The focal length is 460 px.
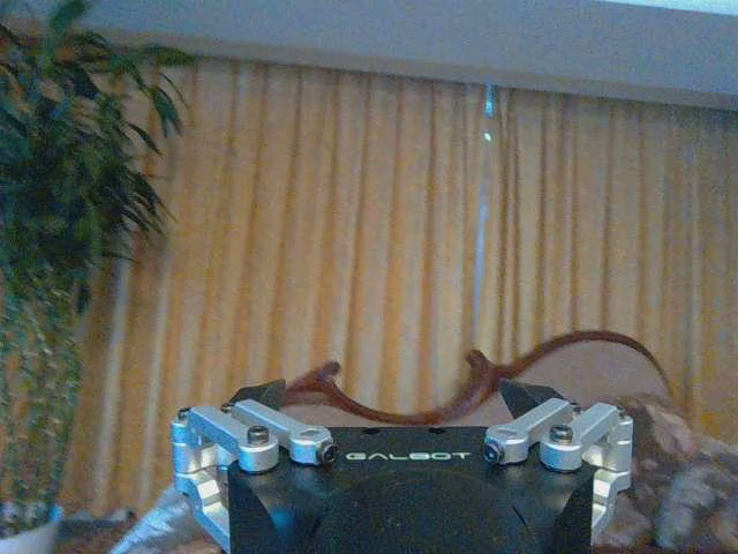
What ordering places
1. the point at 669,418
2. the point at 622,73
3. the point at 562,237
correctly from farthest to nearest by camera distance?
1. the point at 562,237
2. the point at 622,73
3. the point at 669,418

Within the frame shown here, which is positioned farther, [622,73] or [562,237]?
[562,237]

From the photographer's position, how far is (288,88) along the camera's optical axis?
7.620 feet

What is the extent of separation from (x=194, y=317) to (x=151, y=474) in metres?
0.76

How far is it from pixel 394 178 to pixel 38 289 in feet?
5.19

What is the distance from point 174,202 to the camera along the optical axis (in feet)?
7.30

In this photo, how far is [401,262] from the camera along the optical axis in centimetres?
229.2

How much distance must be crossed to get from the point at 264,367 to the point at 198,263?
1.973 feet

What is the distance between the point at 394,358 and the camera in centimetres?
226.2

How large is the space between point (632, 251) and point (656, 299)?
289 millimetres

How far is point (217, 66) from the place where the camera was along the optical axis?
230.3 centimetres

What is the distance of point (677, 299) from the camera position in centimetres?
242.2

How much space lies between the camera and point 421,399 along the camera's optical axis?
7.401ft

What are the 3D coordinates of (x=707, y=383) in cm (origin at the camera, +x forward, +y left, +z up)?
(236.5, -176.6, -53.0)

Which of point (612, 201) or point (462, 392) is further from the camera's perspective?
point (612, 201)

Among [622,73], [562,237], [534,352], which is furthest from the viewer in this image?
[562,237]

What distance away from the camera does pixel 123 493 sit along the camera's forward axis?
6.947 ft

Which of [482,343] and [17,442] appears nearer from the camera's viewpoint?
[17,442]

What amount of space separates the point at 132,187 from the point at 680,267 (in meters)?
2.66

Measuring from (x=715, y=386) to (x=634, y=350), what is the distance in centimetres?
100.7

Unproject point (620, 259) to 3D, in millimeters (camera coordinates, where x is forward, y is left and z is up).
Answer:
(2412, -1334, 127)

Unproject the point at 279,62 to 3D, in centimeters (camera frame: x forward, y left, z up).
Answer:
(232.5, 47.2, 113.3)

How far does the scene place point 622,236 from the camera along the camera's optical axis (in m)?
2.42
